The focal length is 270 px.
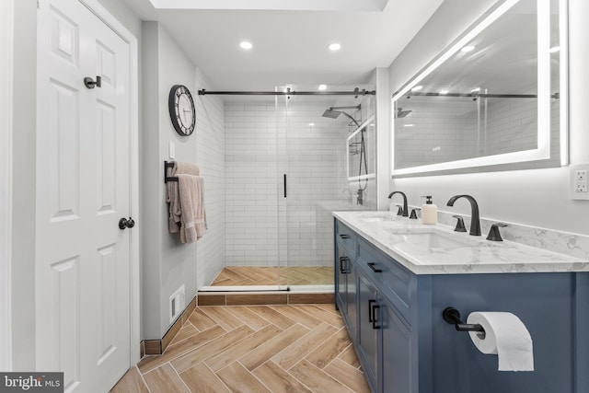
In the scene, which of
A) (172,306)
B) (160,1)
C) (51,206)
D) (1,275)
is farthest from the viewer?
(172,306)

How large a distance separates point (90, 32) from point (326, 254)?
7.86 ft

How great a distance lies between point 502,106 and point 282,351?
200 cm

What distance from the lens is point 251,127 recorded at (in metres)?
3.81

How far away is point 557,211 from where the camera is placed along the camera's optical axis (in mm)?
1065

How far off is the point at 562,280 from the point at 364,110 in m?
2.25

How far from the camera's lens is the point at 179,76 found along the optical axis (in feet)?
7.54

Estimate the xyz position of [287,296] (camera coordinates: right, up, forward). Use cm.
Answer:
(-7, -100, 274)

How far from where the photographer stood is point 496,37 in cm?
133

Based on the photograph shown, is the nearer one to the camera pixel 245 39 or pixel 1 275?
pixel 1 275

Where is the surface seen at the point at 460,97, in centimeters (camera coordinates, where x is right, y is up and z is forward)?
(98, 59, 162)

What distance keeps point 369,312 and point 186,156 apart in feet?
6.22

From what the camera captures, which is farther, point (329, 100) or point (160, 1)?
point (329, 100)

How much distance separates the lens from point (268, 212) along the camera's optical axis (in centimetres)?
385

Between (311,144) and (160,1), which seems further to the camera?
(311,144)

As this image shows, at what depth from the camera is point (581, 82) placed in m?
0.98

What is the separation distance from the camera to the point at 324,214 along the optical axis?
280cm

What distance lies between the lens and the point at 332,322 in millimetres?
2363

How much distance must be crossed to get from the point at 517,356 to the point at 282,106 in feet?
8.40

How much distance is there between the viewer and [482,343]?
30.3 inches

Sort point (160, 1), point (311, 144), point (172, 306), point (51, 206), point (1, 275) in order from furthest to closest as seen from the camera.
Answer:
point (311, 144)
point (172, 306)
point (160, 1)
point (51, 206)
point (1, 275)

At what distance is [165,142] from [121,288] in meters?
1.03

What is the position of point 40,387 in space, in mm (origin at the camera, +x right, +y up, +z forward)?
(-1058, -799, 1145)
